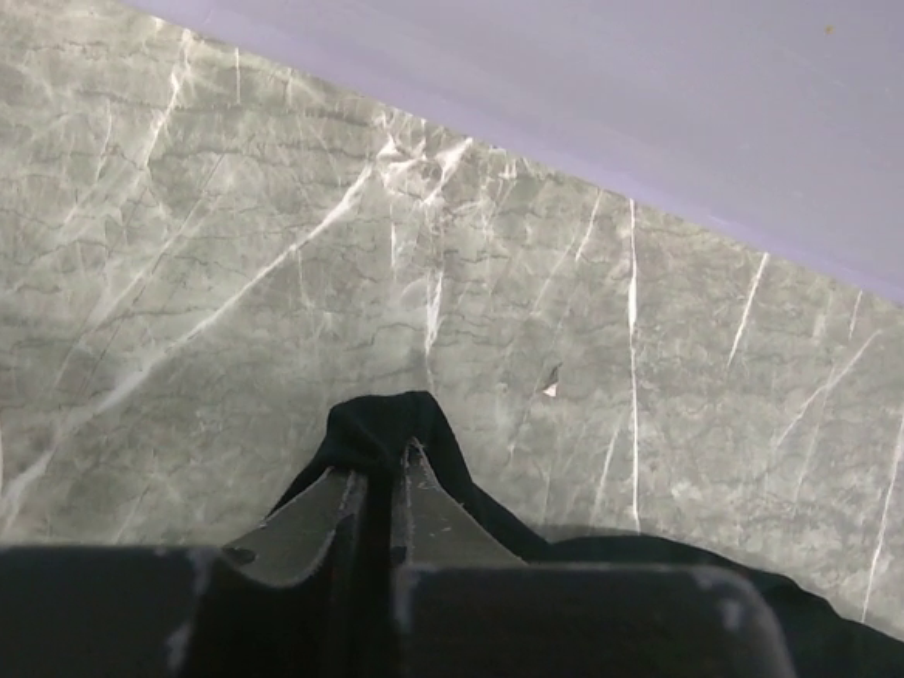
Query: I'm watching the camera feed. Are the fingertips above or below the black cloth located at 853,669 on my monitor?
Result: The fingertips appear above the black cloth located at 853,669 in the picture.
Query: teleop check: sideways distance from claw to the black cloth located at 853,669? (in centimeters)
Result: For the black cloth located at 853,669: 23.6 centimeters right.
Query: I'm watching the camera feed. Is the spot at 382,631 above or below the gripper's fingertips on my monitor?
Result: The spot at 382,631 appears below the gripper's fingertips in the picture.
